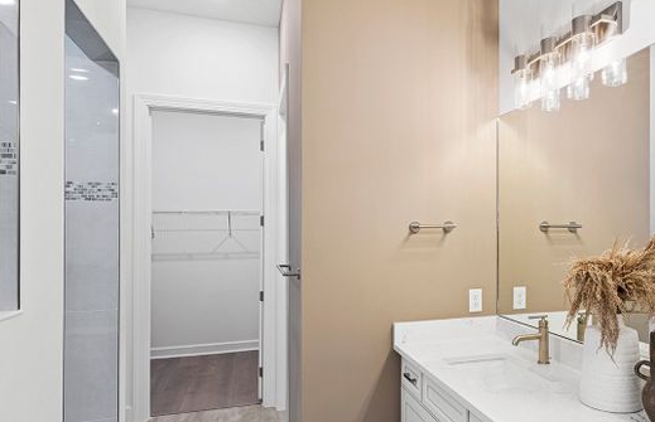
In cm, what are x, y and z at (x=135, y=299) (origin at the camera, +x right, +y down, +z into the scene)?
(-125, 61, 363)

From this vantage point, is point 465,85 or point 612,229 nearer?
point 612,229

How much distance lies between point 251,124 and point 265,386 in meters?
3.02

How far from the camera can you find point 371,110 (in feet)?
7.38

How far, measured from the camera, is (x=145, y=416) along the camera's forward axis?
3.68m

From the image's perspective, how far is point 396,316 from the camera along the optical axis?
7.21 feet

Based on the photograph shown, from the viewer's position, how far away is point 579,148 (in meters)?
1.81

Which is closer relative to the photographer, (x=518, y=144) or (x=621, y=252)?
(x=621, y=252)

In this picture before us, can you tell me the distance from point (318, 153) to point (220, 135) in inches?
149

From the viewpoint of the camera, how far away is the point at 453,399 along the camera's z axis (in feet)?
5.12

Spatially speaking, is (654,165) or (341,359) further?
(341,359)

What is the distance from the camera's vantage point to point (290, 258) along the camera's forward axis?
259 centimetres

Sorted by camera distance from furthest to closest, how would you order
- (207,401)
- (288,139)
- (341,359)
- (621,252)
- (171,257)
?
(171,257) → (207,401) → (288,139) → (341,359) → (621,252)

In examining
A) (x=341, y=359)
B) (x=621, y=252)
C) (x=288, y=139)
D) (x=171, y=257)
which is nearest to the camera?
(x=621, y=252)

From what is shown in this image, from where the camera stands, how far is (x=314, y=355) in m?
2.12

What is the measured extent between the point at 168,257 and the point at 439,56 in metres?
4.09

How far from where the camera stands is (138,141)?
372 cm

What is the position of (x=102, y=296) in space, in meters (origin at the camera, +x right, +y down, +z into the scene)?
(-1.05, 0.43, 2.63)

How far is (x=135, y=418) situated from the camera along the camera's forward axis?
3.63 meters

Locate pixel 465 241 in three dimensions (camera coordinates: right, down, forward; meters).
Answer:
(0.64, 0.14, 2.29)

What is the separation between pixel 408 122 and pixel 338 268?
2.35ft

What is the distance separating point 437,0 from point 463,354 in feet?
5.21

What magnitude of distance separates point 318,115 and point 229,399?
2.77 meters
